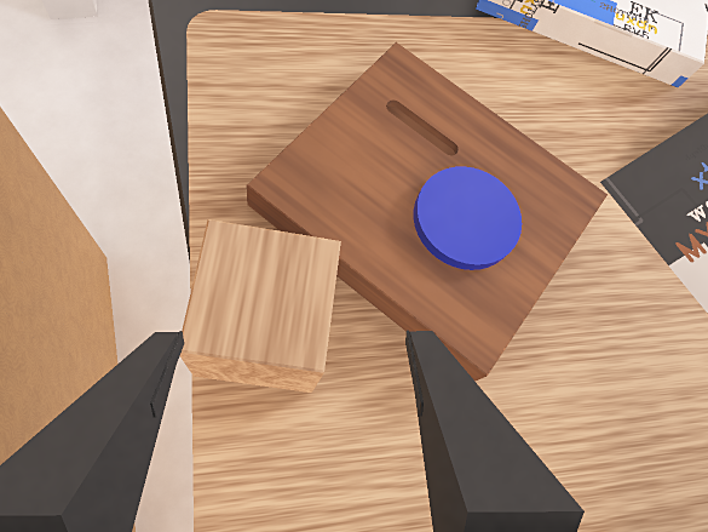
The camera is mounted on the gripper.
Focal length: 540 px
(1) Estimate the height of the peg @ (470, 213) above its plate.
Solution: 6 millimeters
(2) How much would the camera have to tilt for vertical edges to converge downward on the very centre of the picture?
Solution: 23°
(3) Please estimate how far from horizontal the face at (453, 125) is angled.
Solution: 0°
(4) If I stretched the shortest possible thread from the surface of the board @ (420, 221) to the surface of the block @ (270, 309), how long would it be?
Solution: 6 millimeters
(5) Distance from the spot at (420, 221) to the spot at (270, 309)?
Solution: 79 millimeters
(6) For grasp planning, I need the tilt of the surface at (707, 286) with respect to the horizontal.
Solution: 15°
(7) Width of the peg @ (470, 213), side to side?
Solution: 46 millimeters
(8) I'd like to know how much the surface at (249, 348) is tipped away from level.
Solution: 0°
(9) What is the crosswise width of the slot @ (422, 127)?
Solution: 8 millimeters
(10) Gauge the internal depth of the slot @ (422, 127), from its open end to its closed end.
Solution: 4 millimeters
